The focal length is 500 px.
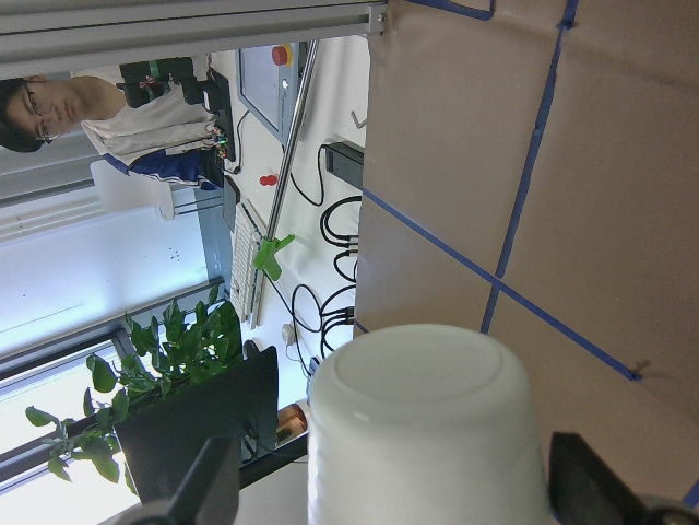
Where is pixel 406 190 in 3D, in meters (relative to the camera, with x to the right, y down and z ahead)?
(0.062, -0.083, 0.612)

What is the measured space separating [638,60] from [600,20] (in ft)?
0.137

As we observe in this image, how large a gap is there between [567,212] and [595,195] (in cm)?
3.2

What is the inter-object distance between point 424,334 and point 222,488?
0.214ft

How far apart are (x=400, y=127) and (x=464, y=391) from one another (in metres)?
0.501

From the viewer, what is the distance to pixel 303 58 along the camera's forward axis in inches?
31.23

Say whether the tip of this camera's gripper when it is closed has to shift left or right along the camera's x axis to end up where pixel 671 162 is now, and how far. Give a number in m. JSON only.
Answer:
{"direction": "right", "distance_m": 0.215}

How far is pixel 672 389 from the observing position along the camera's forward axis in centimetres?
41.7

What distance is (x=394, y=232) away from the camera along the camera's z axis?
2.168ft

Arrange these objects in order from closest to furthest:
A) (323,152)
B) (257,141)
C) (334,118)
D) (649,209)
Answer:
(649,209)
(334,118)
(323,152)
(257,141)

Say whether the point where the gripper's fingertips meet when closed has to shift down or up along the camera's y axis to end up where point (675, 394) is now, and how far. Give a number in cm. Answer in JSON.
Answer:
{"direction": "down", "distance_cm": 5.1}

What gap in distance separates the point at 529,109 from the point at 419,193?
0.179 meters

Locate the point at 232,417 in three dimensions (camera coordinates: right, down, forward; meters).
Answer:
(-0.249, 0.318, 1.020)

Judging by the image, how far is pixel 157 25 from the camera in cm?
40.7

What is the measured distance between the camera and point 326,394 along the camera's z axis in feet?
0.411

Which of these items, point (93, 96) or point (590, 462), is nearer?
point (590, 462)

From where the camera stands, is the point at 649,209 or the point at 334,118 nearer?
the point at 649,209

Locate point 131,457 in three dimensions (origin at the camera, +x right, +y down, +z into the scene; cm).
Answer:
(-39.1, 34.6, 88.2)

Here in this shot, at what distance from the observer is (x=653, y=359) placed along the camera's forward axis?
1.382ft

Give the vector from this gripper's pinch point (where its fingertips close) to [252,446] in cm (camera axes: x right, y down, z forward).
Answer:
(-23.9, 35.6, 96.6)

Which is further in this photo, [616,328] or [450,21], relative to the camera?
[450,21]

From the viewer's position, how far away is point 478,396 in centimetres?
11.5

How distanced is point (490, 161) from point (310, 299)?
695 mm

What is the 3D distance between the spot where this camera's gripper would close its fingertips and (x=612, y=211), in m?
0.332

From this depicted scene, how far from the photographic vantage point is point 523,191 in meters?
0.474

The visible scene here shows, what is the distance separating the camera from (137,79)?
107.3 centimetres

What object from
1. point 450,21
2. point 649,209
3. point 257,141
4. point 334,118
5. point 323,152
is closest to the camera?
point 649,209
